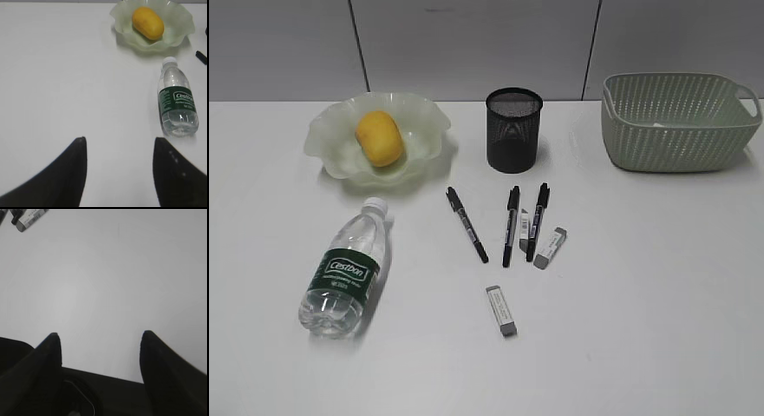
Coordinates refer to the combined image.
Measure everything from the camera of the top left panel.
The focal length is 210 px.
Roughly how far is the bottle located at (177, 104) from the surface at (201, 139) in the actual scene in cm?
8.1 cm
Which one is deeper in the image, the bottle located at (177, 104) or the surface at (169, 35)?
the surface at (169, 35)
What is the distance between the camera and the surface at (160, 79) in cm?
41.5 cm
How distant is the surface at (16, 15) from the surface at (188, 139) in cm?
54.5 cm
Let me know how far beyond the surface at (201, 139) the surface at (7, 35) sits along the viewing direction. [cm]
16.7 cm
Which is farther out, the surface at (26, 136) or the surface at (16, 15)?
the surface at (16, 15)
